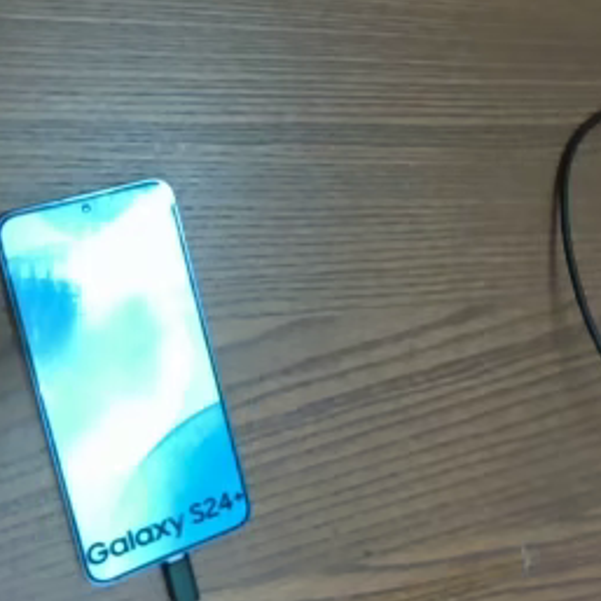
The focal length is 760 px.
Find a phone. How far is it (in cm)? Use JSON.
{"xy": [97, 267], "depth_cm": 31.5}
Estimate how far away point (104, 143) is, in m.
0.33
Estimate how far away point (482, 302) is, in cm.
39.8
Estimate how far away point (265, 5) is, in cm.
35.9
